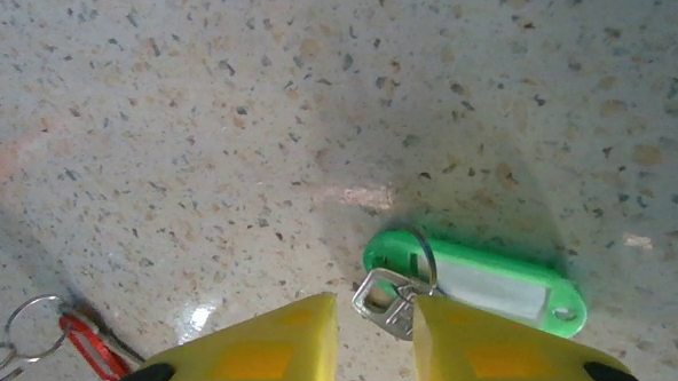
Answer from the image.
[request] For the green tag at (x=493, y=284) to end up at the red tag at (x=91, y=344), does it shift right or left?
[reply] Left.
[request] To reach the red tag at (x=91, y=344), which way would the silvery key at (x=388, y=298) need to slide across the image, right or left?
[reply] Left.
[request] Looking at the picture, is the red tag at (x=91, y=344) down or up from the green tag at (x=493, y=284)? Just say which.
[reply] Down.
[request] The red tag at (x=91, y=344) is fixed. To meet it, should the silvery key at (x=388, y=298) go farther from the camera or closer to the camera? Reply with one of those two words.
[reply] Farther.
